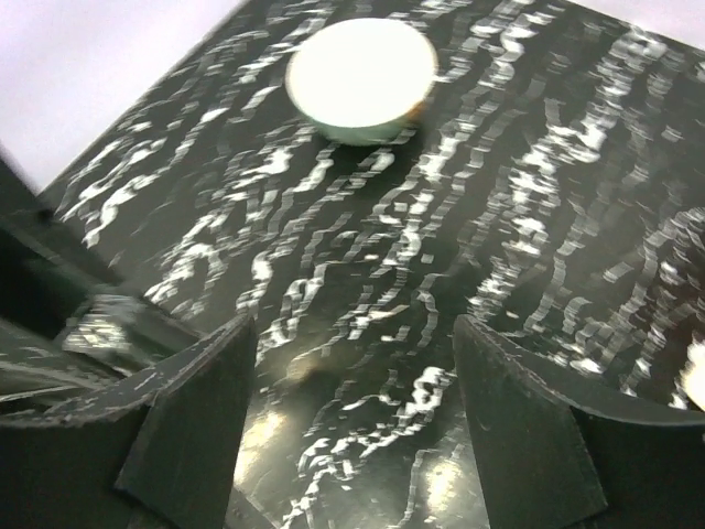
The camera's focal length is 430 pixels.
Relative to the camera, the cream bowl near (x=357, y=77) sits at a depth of 20.4 in.
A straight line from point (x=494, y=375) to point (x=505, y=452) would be 0.7 in long.
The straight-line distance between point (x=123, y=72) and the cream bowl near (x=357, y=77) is 13.0 in.
